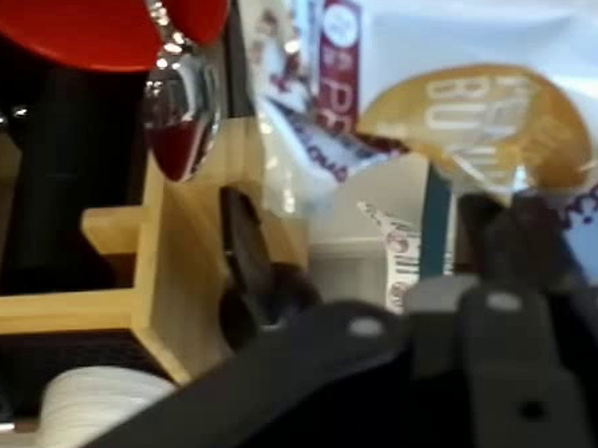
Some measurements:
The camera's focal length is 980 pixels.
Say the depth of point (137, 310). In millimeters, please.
373
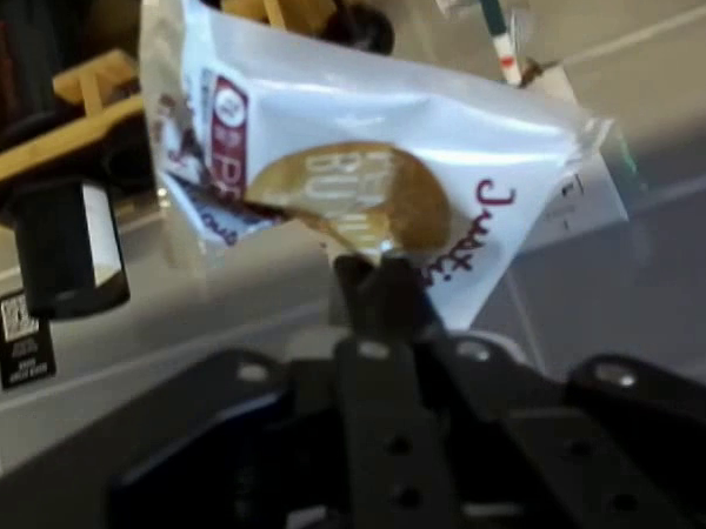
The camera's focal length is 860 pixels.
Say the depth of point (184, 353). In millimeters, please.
607
